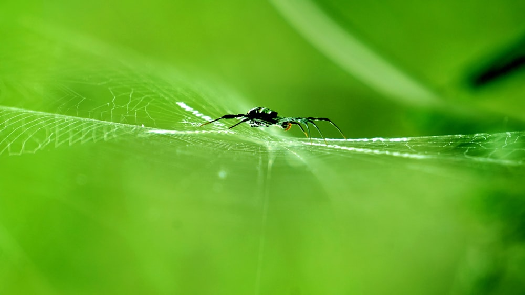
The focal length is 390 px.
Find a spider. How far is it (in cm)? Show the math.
Pixel: (275, 120)
Edge pixels: (200, 125), (346, 137)
Span in pixels = √((346 - 200)² + (137 - 125)²) = 146 px
True span ≈ 3.0 cm
Distance = focal length · true span / span in pixels = 390 · 3.0 / 146 = 8.0 cm
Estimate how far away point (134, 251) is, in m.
0.105
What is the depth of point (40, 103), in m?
0.086
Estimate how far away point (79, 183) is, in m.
0.100
